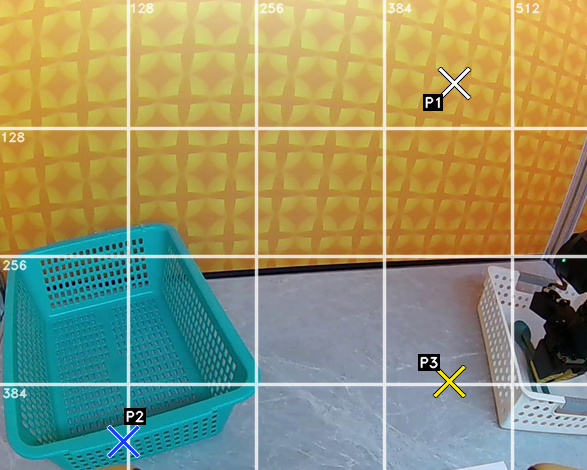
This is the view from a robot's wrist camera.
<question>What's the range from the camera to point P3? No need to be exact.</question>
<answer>53 centimetres</answer>
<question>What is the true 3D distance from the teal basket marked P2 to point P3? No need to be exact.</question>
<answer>43 centimetres</answer>
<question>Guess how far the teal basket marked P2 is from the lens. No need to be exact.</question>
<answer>31 centimetres</answer>
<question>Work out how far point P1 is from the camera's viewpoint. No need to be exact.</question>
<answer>65 centimetres</answer>
